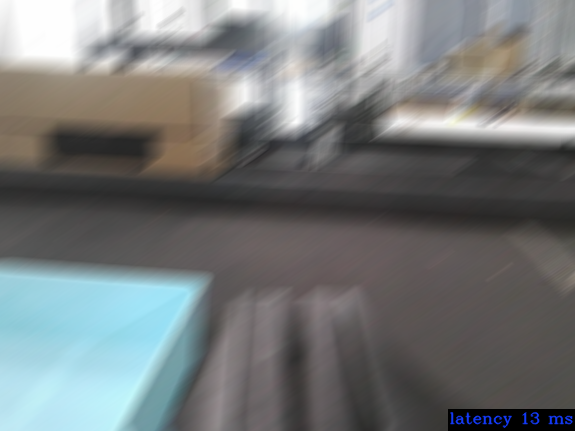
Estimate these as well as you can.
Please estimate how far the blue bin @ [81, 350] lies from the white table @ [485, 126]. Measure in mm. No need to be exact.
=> 1993 millimetres
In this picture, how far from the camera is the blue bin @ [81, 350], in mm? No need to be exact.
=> Close to 571 millimetres.
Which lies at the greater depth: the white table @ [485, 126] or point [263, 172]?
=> That's the white table @ [485, 126].
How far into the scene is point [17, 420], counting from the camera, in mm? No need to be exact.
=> Estimated at 474 millimetres.
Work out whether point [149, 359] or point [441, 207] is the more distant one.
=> It's point [441, 207].
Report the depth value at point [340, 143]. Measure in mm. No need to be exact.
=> Around 1830 millimetres.
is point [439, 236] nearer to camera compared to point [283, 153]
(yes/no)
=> Yes.
